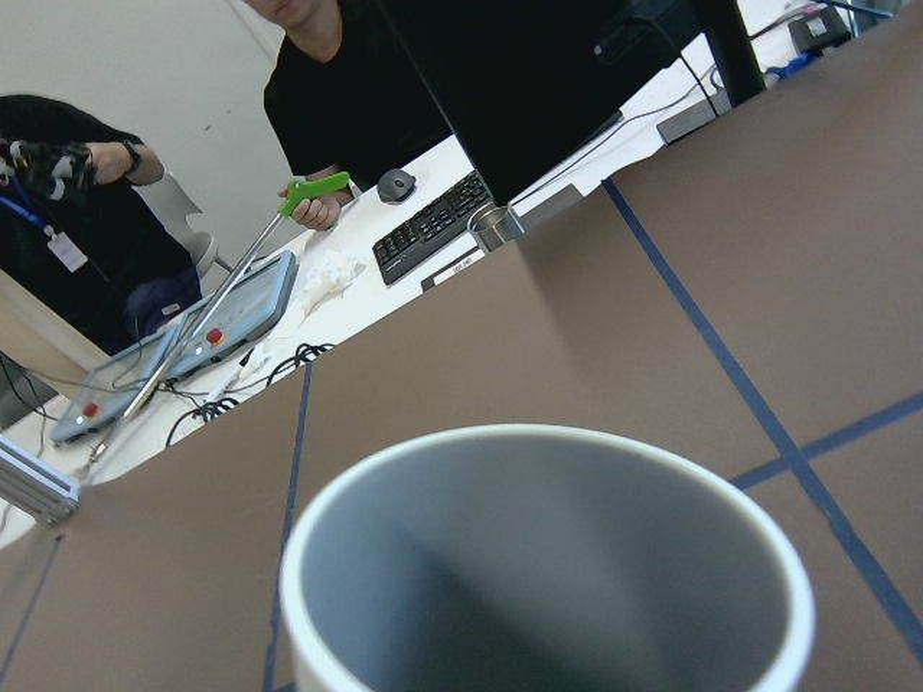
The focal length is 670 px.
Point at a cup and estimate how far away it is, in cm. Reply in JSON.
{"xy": [517, 555], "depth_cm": 15.7}
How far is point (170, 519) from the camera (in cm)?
73.2
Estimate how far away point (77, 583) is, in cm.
75.1
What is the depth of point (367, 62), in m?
1.459
